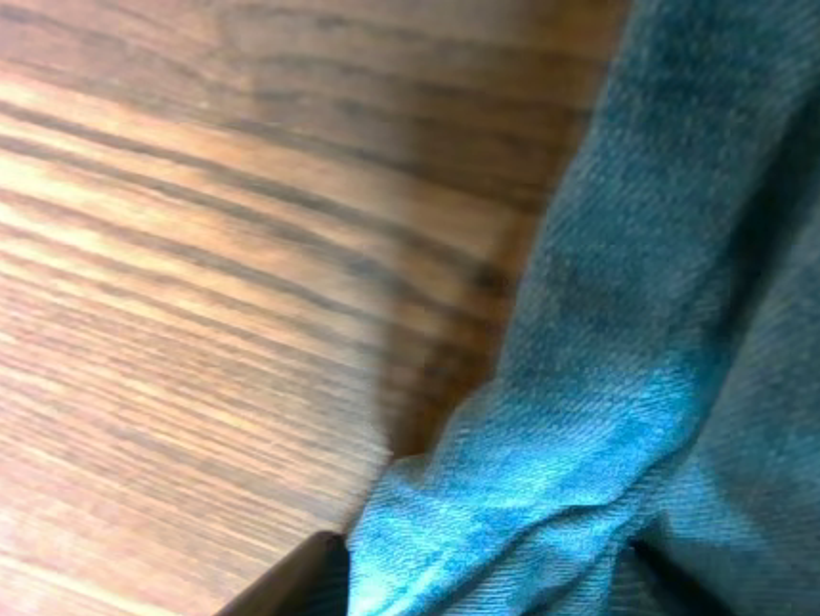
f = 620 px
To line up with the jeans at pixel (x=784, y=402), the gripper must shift right.
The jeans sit 65 millimetres from the camera.
